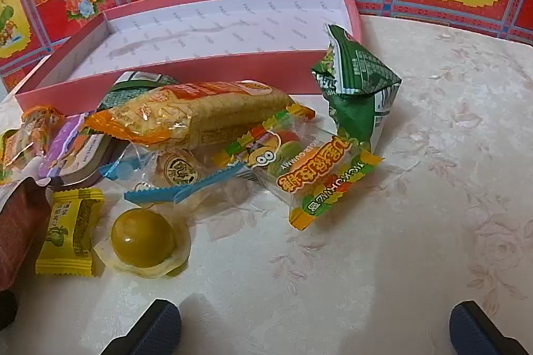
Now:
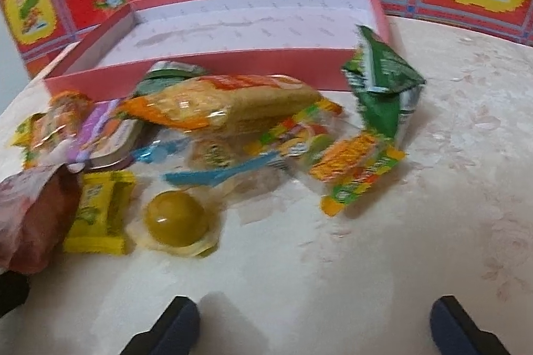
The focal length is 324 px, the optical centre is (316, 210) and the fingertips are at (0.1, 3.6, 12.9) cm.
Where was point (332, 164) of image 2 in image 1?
[301, 173]
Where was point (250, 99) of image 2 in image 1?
[215, 107]
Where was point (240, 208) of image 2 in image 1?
[209, 223]
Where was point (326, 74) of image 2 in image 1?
[298, 77]
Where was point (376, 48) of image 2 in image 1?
[347, 48]
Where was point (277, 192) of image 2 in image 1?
[247, 204]
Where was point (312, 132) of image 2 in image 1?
[280, 140]
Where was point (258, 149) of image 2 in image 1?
[225, 160]
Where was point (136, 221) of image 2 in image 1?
[104, 240]
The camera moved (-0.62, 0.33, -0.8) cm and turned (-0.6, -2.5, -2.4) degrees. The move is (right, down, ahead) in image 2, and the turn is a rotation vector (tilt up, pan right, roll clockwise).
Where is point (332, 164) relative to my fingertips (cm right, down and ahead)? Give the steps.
In image 1: (301, 173)
Lens distortion: small
With the camera's turn undone = (301, 173) rotated by (0.6, 2.5, 2.4) degrees = (317, 169)
Shift in x = 317 - 332 = -15 px
Pixels from centre = 317 - 316 = 1 px
Depth = (focal length * move right - pixels from centre * move ahead) / shift = (324 * (-0.62) - 1 * (-0.8)) / (-15) = (-200.88 - (-0.8)) / (-15) = -200.08 / (-15) = 13.3 cm
Right of the camera = (x - centre x) * depth / focal length = (332 - 316) * 13.3 / 324 = 0.7 cm
Down from the camera = (y - centre y) * depth / focal length = (164 - 210) * 13.3 / 324 = -1.9 cm
Offset = (right, down, depth) - fingertips = (0.7, -1.9, 13.3) - (0.1, 3.6, 12.9) = (0.6, -5.5, 0.4) cm
Between the fingers? no
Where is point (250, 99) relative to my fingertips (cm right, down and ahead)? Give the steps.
In image 1: (215, 107)
Lens distortion: too large to triangulate
Estimated depth: about 13.6 cm
Right of the camera: about -2.9 cm
Down from the camera: about -5.0 cm
Offset = (right, down, depth) - fingertips = (-2.9, -5.0, 13.6) - (0.1, 3.6, 12.9) = (-3.0, -8.6, 0.7) cm
Between the fingers? no
